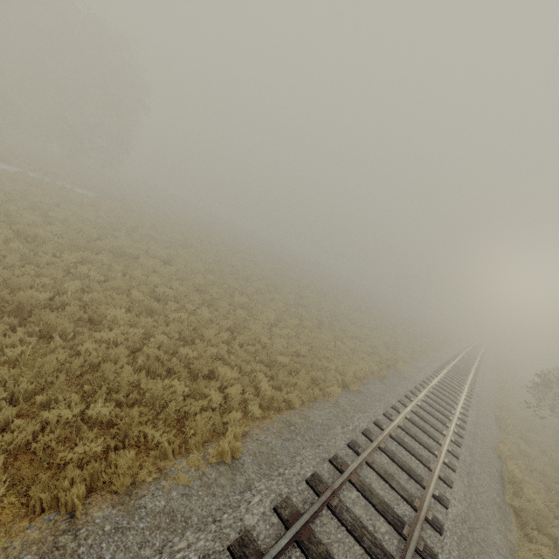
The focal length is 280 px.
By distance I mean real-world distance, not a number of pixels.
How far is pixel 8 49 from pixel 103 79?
10.6m

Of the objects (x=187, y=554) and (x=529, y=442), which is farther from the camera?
(x=529, y=442)

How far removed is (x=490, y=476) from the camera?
32.0 ft

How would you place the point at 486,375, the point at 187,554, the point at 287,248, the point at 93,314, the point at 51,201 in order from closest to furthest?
1. the point at 187,554
2. the point at 93,314
3. the point at 51,201
4. the point at 486,375
5. the point at 287,248

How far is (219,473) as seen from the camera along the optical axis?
17.2ft

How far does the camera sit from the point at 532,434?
54.5ft

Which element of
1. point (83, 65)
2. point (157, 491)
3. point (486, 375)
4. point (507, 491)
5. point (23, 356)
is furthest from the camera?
point (83, 65)

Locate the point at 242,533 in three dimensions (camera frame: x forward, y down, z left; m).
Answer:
(4.31, 3.91, 0.57)

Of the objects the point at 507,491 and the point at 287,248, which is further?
the point at 287,248

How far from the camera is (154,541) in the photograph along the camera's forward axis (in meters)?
3.85

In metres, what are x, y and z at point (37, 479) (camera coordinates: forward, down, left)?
(4.36, 3.11, 3.77)

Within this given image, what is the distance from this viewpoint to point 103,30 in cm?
3216

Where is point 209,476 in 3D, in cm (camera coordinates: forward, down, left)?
(510, 359, 128)

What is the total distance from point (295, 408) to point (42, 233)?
40.9 ft

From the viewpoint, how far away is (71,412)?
201 inches

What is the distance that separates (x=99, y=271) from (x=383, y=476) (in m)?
11.9

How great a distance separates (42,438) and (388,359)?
54.7 feet

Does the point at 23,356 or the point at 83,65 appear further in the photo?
the point at 83,65

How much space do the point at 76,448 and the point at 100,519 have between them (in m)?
1.06

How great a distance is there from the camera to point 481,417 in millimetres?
15258
